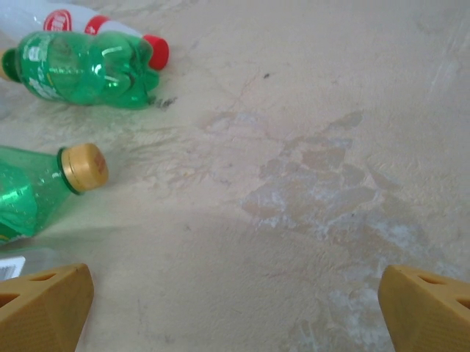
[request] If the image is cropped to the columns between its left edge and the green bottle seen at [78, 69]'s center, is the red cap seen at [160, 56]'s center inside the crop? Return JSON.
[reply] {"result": "no"}
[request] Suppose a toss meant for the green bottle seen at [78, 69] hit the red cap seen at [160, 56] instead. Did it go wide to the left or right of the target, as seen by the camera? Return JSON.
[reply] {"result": "right"}
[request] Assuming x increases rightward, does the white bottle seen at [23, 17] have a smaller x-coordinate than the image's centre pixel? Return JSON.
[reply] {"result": "yes"}
